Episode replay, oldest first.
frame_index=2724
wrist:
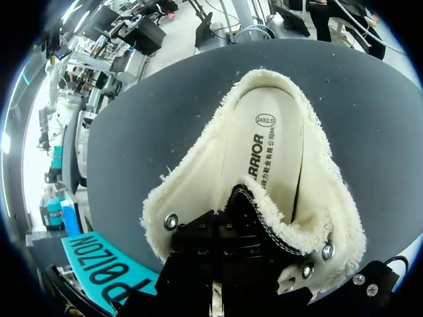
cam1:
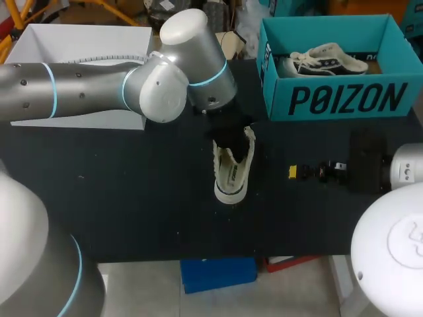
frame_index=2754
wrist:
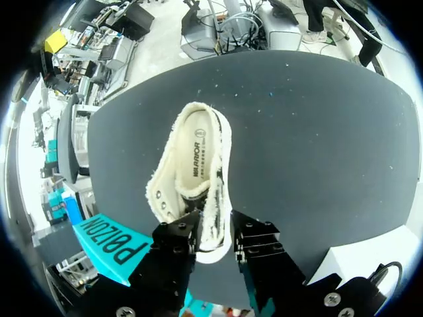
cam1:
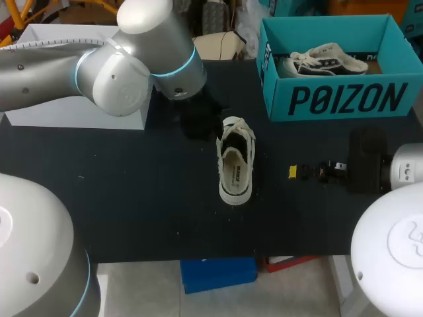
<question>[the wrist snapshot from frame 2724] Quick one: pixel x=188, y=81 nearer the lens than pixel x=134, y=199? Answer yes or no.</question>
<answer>yes</answer>
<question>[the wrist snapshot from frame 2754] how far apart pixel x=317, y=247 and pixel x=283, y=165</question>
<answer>19 centimetres</answer>
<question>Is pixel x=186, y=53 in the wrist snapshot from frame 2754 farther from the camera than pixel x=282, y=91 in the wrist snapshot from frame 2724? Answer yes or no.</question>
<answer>yes</answer>
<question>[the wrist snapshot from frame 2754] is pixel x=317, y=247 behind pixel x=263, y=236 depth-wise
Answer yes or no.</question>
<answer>yes</answer>
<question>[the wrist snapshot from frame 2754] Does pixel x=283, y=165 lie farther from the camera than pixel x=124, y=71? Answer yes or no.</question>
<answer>no</answer>
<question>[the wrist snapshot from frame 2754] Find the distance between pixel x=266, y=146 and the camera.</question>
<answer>19 centimetres</answer>
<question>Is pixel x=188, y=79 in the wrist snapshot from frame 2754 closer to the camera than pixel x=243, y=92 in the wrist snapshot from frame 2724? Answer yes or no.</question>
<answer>no</answer>
